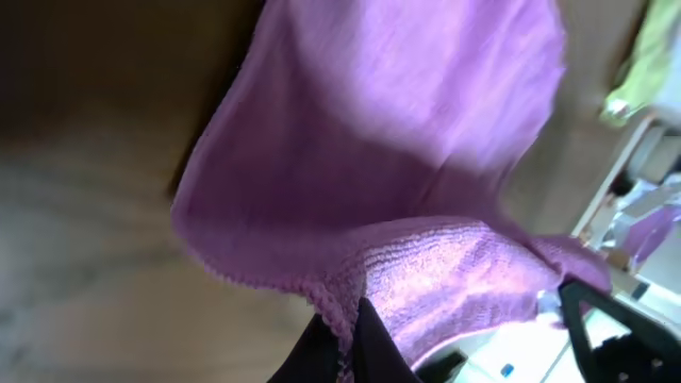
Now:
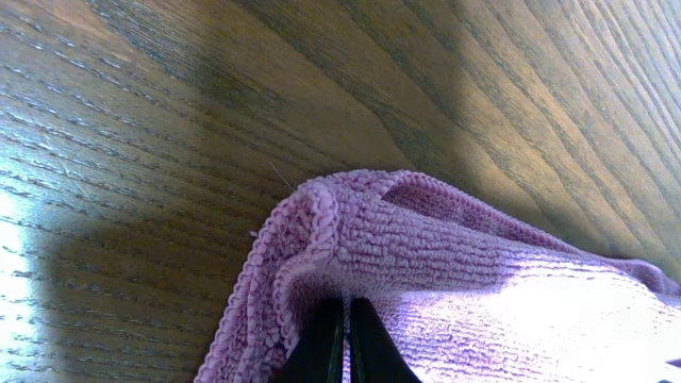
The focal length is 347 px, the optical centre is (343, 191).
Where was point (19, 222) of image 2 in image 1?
out of view
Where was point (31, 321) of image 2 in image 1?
out of view
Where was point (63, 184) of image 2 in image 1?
out of view
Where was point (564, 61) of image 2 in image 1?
out of view
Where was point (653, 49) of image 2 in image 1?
out of view
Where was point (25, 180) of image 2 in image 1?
out of view
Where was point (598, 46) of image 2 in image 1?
out of view
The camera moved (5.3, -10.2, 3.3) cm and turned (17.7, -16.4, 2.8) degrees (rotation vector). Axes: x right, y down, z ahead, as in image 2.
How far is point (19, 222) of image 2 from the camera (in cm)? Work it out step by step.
Match in image 1: out of view, so can't triangulate
Depth ~ 6.2 cm
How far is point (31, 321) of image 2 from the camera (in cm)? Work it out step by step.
Match in image 1: out of view, so can't triangulate
Depth ~ 6.6 cm
